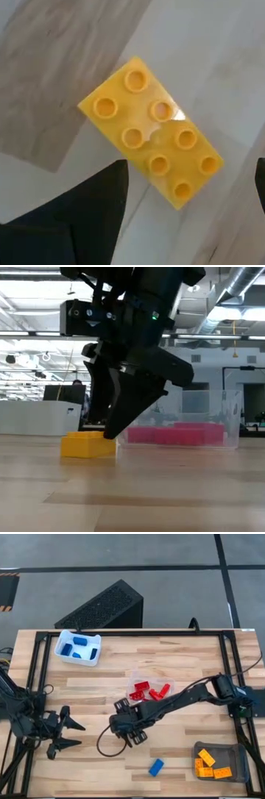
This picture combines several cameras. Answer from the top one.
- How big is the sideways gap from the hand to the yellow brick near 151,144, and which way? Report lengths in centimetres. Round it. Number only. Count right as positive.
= -2
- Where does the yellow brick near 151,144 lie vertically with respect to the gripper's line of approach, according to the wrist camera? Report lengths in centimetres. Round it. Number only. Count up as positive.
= 1
